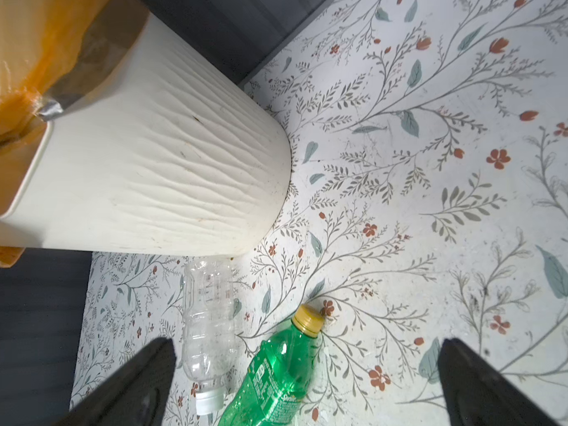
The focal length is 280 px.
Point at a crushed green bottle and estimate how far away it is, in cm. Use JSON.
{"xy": [262, 409], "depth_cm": 25.8}
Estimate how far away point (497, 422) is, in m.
0.07
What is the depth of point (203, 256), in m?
0.36
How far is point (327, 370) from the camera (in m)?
0.28
